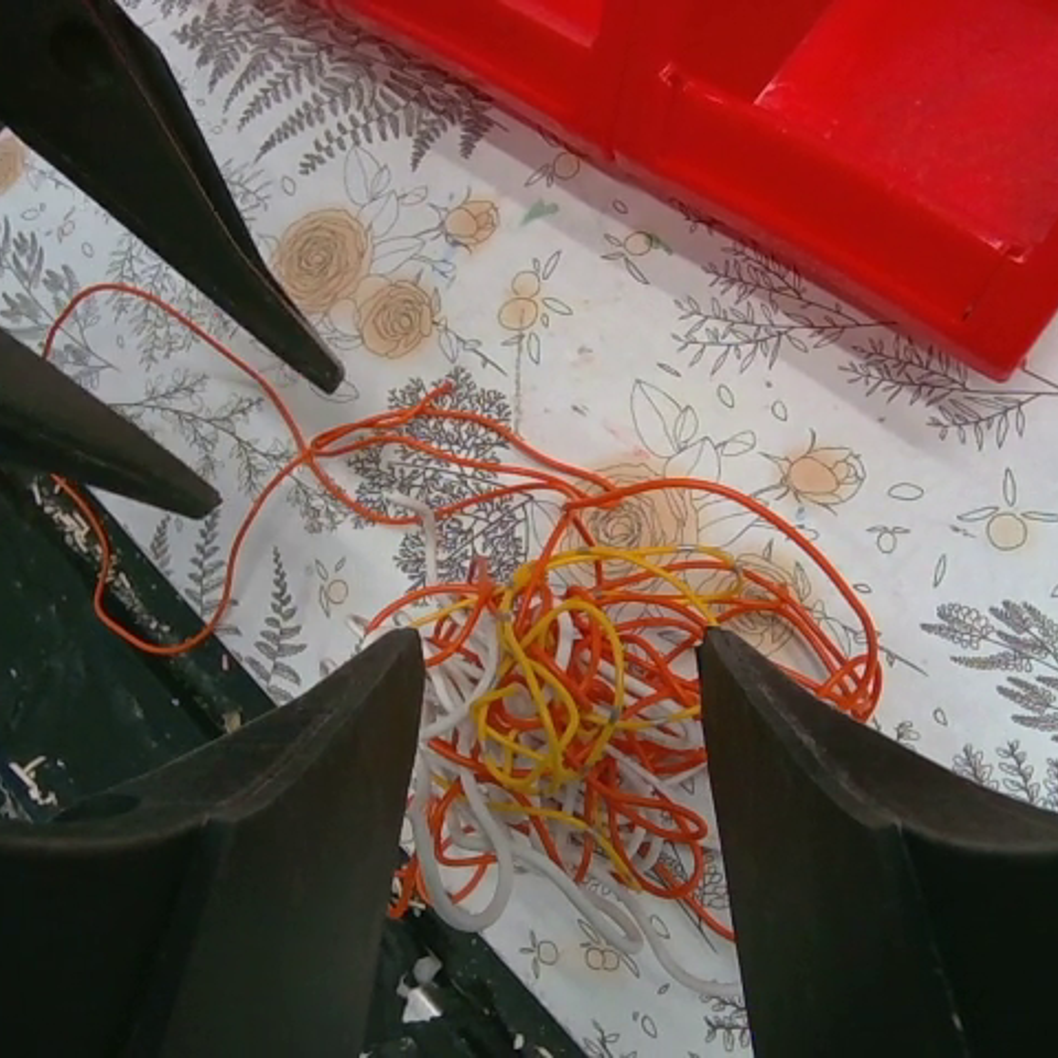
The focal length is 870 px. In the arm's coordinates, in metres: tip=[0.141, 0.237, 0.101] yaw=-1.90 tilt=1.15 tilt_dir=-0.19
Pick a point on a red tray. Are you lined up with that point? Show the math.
Red tray: pixel (942, 155)
Where the gripper would land if lowered vertically: (658, 689)
Gap right in the image: about 0.083 m
Gap up in the image: about 0.144 m
Image right, in the arm's axes = (cos(yaw), sin(yaw)) = (cos(-1.90), sin(-1.90)) = (-0.323, -0.946)
Image up, in the arm's axes = (-sin(yaw), cos(yaw)) = (0.946, -0.323)
Move = gap right * image right + gap up * image up = 0.083 * (-0.323, -0.946) + 0.144 * (0.946, -0.323) = (0.109, -0.125) m
Target = tip + move = (0.141, 0.237) + (0.109, -0.125) = (0.250, 0.112) m
Distance to move = sqrt(0.109^2 + (-0.125)^2) = 0.166 m
Lined up (within 0.02 m)? 0.166 >= 0.02, so no
